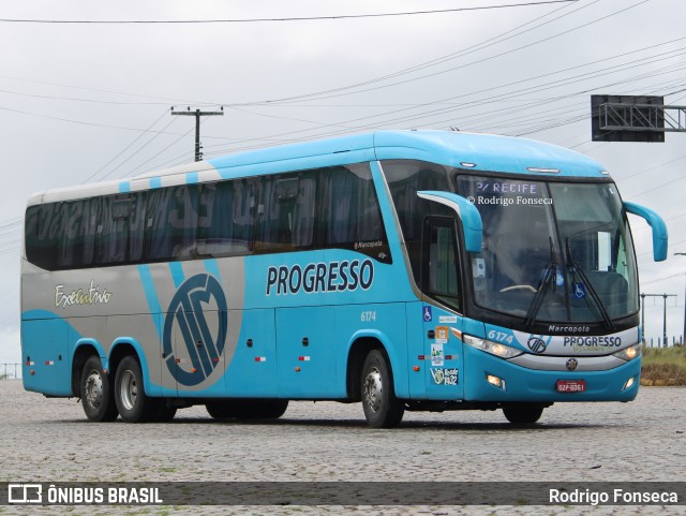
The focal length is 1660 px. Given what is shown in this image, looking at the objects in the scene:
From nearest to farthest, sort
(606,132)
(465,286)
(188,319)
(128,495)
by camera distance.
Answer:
(128,495) → (465,286) → (188,319) → (606,132)

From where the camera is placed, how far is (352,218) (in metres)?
23.1

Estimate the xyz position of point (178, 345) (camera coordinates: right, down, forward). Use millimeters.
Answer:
(-2695, 1440, 27203)

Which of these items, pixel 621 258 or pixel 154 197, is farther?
pixel 154 197

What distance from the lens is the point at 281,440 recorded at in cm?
2017

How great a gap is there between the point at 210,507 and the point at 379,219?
1081 centimetres

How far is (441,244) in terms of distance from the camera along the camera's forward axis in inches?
854

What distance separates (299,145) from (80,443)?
6539 millimetres

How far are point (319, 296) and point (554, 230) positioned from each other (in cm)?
377

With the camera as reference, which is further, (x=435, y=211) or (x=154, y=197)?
(x=154, y=197)

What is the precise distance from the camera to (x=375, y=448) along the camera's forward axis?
17.8 m

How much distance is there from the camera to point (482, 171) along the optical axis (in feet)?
72.0

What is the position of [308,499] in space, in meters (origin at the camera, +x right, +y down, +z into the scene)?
(-0.26, 1.82, 12.52)

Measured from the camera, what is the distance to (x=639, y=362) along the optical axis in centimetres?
2255

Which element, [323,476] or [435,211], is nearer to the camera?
[323,476]

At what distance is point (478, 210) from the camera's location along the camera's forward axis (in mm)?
21672

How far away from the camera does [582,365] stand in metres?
21.7

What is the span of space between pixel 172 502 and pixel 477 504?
2.28 m

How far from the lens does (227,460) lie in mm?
16438

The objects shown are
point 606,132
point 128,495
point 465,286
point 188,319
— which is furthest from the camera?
point 606,132

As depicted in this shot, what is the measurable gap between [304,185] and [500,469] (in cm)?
997

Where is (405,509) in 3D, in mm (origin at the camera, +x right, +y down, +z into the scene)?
(443, 1771, 11727)

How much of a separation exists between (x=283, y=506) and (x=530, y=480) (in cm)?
259
